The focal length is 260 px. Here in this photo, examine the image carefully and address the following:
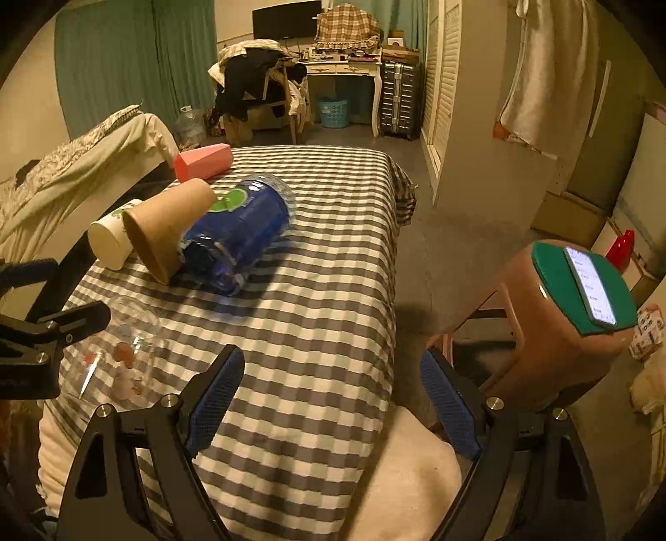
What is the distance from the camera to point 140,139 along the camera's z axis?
3.228ft

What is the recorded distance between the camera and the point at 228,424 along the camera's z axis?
0.139 metres

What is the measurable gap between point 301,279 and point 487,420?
0.183m

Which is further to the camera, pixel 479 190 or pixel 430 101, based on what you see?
pixel 430 101

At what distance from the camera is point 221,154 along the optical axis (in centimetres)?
37.3

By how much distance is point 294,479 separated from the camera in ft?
0.379

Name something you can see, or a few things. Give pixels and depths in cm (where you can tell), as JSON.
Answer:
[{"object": "stool", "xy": [541, 333], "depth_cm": 26.8}, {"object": "phone", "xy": [591, 287]}]

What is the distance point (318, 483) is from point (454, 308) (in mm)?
827

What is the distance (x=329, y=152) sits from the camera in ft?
1.418

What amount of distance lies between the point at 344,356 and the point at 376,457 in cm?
8.6

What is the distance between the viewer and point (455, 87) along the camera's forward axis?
0.741 m

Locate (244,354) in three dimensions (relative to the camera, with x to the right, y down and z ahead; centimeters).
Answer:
(-6.4, 5.5, 17.4)

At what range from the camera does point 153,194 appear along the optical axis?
4.462 feet

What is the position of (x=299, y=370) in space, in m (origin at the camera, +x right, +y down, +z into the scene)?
(-0.023, 0.061, 0.166)

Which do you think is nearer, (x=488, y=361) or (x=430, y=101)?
(x=488, y=361)

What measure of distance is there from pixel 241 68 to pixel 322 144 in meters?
0.921

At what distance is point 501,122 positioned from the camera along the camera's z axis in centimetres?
76.9

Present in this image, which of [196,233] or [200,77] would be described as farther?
[200,77]
